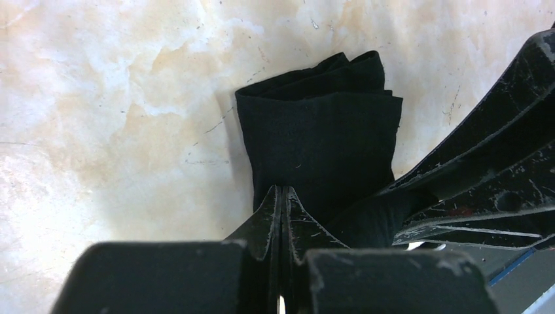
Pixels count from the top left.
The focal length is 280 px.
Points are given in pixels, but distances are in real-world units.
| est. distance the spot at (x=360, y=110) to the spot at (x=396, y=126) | 3.0 centimeters |
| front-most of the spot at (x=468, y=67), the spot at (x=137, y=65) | the spot at (x=137, y=65) |
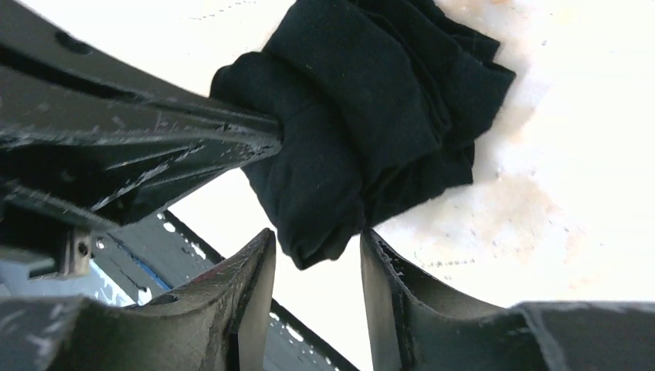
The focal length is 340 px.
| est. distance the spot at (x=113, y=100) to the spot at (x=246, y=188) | 10.4 centimeters |
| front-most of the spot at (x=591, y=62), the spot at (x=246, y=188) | the spot at (x=591, y=62) |
